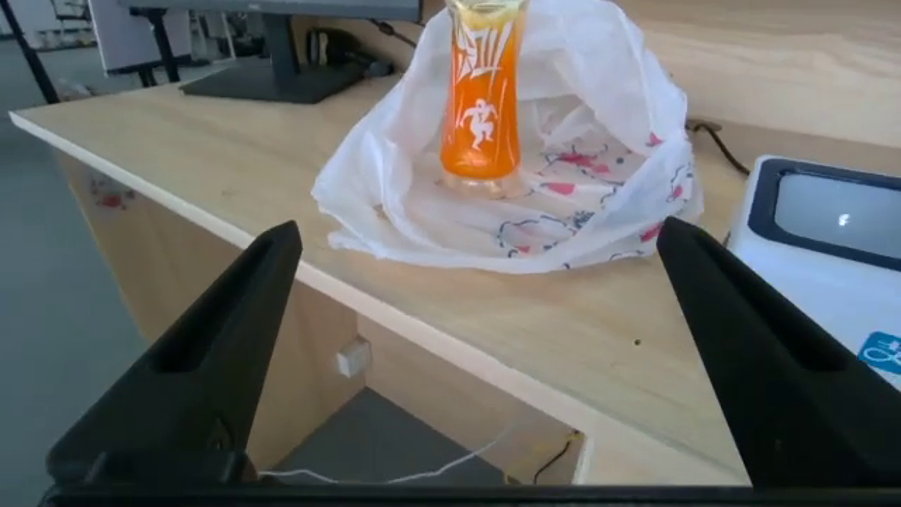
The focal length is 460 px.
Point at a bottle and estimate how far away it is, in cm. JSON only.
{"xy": [480, 135], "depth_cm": 37.1}
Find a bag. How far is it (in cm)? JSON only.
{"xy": [608, 162], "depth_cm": 45.8}
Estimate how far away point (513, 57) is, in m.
0.350
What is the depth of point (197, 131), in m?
0.550
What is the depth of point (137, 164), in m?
0.472
